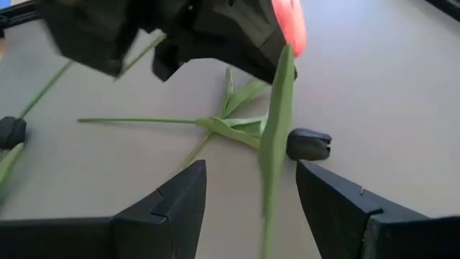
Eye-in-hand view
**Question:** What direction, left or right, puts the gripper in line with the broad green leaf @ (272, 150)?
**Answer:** right

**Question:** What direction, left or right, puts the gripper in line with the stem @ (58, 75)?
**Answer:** left

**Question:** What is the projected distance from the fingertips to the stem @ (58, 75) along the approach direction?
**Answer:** 29.8 centimeters

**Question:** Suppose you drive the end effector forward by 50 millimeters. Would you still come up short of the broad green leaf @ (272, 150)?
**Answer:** no

